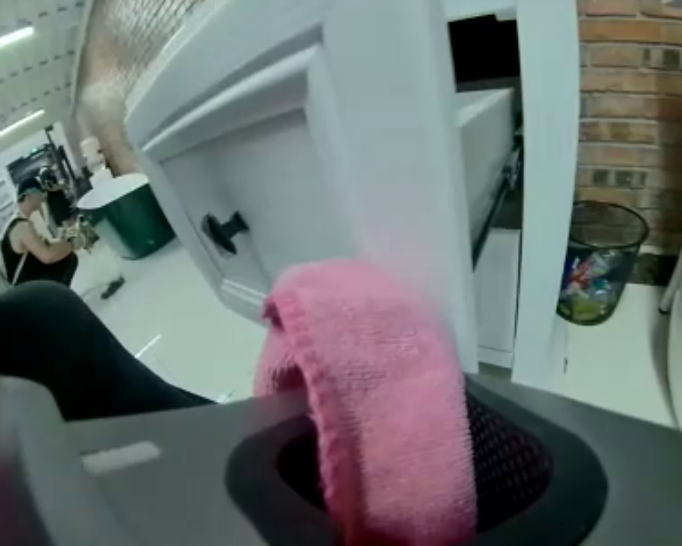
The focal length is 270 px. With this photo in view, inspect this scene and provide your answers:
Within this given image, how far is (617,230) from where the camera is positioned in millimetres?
481

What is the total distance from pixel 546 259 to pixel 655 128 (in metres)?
0.553

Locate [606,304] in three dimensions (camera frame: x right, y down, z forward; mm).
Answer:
(652, 104, 485)

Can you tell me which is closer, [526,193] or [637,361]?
[526,193]

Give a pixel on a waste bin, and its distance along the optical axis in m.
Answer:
(604, 259), 0.455 m

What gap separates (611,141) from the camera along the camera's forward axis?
15.14 inches

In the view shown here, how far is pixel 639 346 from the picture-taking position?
16.20 inches

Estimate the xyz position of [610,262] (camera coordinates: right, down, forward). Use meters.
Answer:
(0.626, -0.006, 0.450)

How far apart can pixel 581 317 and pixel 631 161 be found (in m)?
0.429

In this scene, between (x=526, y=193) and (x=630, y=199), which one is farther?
(x=630, y=199)

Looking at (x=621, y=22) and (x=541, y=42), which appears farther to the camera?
(x=621, y=22)

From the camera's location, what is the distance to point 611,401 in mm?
385

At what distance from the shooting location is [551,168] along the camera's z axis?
0.613 ft

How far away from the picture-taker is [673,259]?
395mm

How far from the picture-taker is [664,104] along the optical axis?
0.253 m

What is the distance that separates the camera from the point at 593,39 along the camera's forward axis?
0.943 ft

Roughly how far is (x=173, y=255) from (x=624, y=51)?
2.570 meters

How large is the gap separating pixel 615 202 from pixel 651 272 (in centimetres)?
25.9
